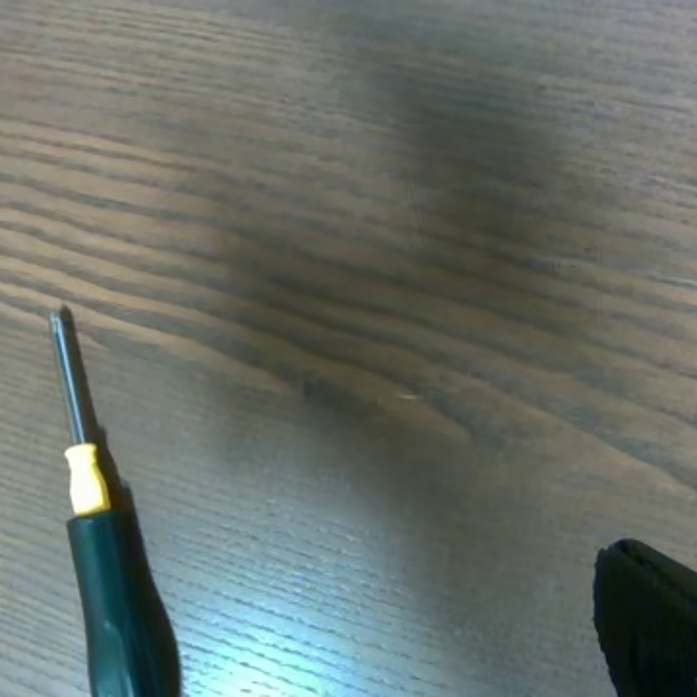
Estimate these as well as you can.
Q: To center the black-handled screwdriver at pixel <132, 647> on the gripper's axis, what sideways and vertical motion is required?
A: left by 0.048 metres, down by 0.098 metres
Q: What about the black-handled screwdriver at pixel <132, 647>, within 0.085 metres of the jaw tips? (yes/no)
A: no
